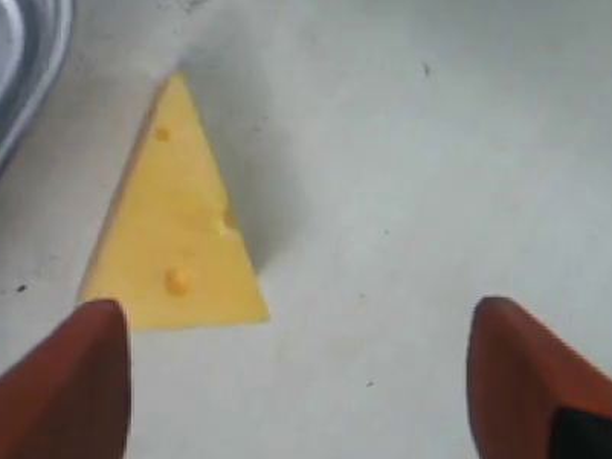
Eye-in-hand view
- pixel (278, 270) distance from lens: 9.3 inches
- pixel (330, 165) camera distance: 9.3 inches
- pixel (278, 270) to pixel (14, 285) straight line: 3.0 inches
